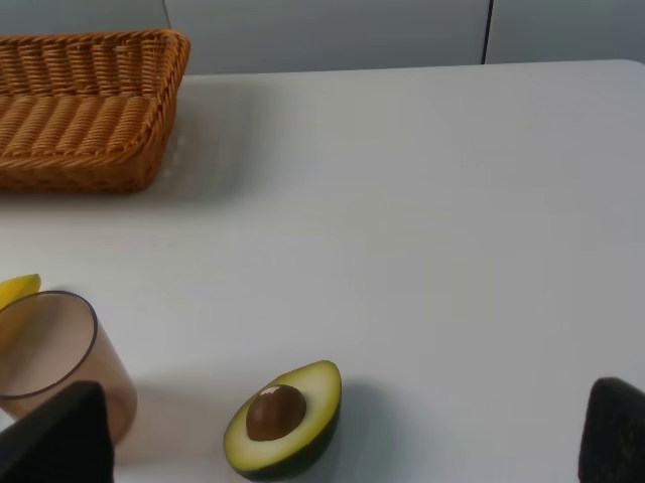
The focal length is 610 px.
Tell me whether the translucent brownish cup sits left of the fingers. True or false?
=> True.
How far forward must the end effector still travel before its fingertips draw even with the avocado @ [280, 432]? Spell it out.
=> Eighteen centimetres.
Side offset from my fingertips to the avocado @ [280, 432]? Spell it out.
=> Left by three centimetres.
